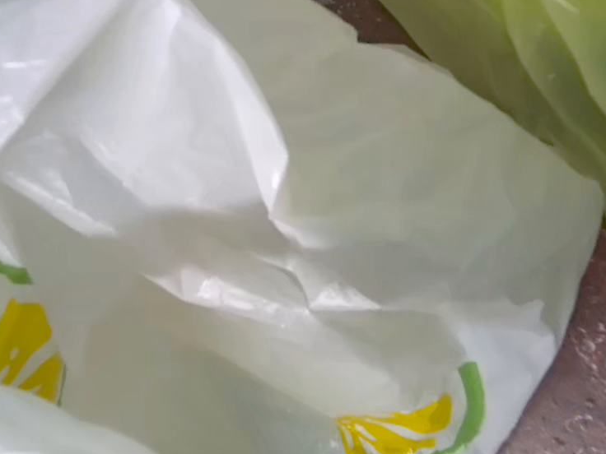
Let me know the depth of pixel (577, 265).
approximately 0.167 metres
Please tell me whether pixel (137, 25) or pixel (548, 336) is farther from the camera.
pixel (548, 336)
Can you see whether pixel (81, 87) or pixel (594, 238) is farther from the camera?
pixel (594, 238)
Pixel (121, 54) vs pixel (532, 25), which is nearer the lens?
pixel (121, 54)
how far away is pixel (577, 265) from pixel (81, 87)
approximately 0.144 metres
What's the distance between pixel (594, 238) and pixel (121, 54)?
approximately 0.143 metres
